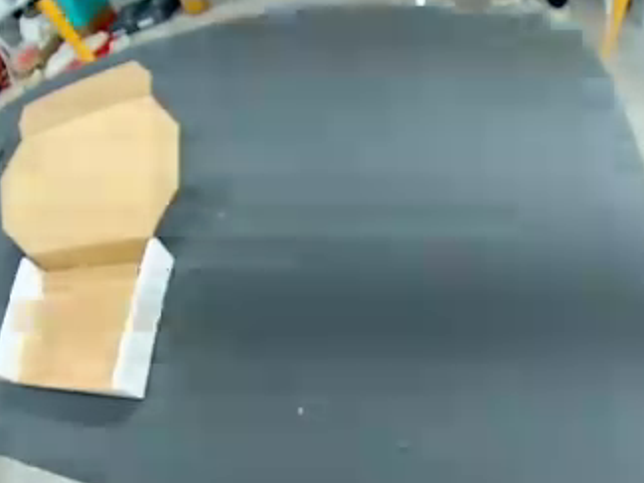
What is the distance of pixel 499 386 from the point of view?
0.954 ft

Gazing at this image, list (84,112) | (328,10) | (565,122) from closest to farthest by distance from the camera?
1. (84,112)
2. (565,122)
3. (328,10)

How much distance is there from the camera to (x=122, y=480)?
0.300 m

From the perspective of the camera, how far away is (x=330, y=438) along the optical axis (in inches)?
11.51

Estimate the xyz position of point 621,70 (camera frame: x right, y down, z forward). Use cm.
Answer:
(146.2, -101.8, 161.1)

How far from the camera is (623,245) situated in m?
0.335

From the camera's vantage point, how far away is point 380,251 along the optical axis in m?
0.365

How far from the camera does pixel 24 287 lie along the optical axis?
398 millimetres

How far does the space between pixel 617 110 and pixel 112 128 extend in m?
0.579

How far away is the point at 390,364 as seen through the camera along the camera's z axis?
0.314 metres

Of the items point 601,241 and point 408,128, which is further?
point 408,128

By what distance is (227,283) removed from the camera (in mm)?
376

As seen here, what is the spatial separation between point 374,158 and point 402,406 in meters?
0.246

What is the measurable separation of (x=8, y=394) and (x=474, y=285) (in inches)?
20.42

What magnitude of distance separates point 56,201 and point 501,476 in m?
0.495

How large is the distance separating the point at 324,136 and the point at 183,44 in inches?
14.61

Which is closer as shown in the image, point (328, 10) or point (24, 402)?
point (24, 402)

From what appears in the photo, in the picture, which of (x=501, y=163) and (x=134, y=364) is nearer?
(x=134, y=364)

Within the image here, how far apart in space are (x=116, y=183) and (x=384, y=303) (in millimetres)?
274

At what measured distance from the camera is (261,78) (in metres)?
0.525

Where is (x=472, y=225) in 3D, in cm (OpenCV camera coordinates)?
(13.5, -2.0, 36.5)

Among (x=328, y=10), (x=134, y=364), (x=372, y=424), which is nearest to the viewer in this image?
(x=372, y=424)

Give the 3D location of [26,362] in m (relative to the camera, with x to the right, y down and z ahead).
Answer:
(-0.343, 0.113, 0.379)
